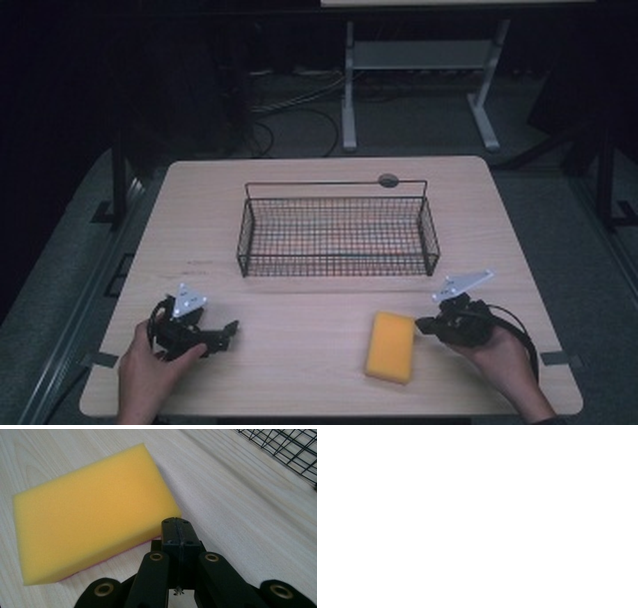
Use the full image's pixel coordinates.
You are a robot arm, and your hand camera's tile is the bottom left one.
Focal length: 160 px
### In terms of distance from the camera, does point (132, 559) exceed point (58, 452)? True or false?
false

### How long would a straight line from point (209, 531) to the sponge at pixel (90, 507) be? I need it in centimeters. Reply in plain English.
A string stretched from point (209, 531) to the sponge at pixel (90, 507) would measure 9.2 cm.

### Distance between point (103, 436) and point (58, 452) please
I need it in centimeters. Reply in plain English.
From point (103, 436) to point (58, 452) it is 5.2 cm.

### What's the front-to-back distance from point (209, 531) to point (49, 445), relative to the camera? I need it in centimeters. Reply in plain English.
Relative to point (209, 531), point (49, 445) is further back by 5.0 cm.

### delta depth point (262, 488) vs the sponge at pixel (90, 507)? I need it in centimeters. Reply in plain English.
Compared with the sponge at pixel (90, 507), point (262, 488) is farther from the lens by 2.3 cm.

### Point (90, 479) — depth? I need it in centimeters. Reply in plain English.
Point (90, 479) has a depth from the camera of 12.1 cm.

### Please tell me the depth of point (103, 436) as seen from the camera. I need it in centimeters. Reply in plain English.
The distance from the camera to point (103, 436) is 17.4 cm.

